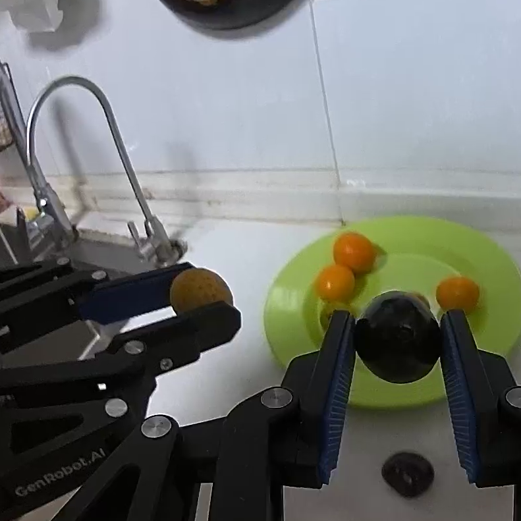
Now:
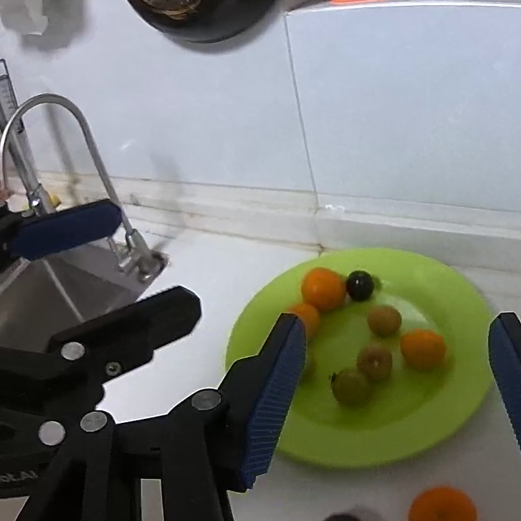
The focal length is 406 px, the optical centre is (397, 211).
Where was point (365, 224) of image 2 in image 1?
[386, 195]
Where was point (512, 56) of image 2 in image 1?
[518, 31]
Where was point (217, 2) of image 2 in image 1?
out of view
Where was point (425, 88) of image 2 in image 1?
[441, 63]
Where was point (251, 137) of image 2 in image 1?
[274, 119]
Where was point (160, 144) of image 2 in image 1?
[177, 134]
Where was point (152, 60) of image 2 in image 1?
[173, 50]
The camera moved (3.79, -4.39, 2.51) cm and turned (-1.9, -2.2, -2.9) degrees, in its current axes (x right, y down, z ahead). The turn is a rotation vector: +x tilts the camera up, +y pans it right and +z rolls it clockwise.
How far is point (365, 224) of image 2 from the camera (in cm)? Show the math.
Same point in image 1: (386, 195)
Lens distortion: small
Without the rotation = (386, 195) rotated by (1.9, 2.2, 2.9) degrees = (403, 181)
Shift in y = 181 - 224 = -43 px
Pixels from centre = 181 - 211 = -30 px
Depth = (focal length * move down - pixels from centre * move ahead) / shift = (406 * (-4.39) - (-30) * 2.51) / (-43) = (-1782.34 - (-75.3)) / (-43) = -1707.04 / (-43) = 39.7 cm
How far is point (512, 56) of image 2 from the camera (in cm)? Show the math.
Same point in image 1: (518, 31)
Lens distortion: too large to triangulate
Estimated depth: about 28.4 cm
